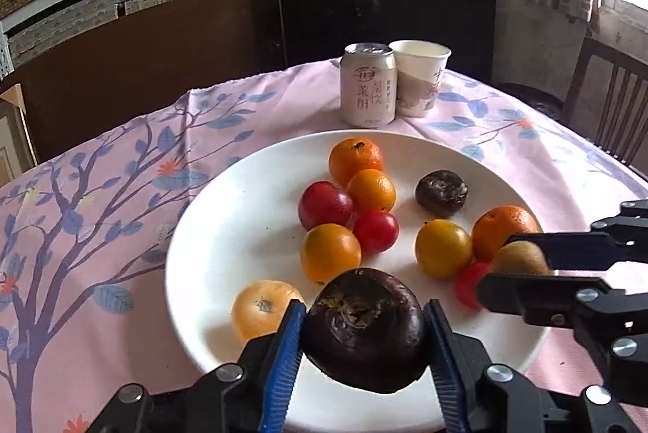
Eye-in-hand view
true width of the dark purple fruit:
44 millimetres.
farther target (the dark purple fruit, the drink can):
The drink can.
deeper object, the paper cup vs the white plate:
The paper cup.
